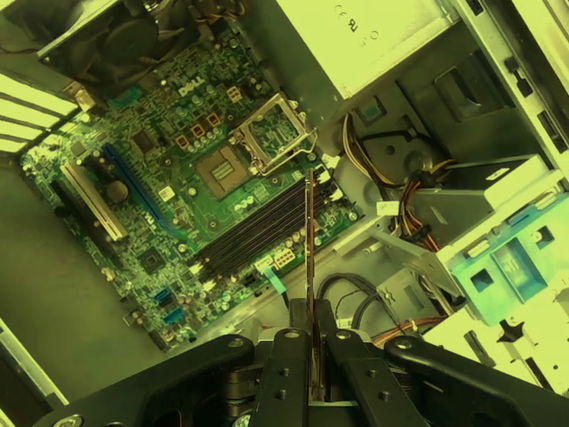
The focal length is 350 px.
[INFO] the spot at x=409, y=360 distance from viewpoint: 10.4 centimetres
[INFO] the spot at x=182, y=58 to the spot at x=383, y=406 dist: 34.5 centimetres
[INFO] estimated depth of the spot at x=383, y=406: 7.7 centimetres
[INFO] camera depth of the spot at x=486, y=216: 20.9 centimetres
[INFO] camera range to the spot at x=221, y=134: 34.2 centimetres
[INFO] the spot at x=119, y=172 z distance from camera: 33.6 centimetres
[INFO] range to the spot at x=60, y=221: 34.4 centimetres
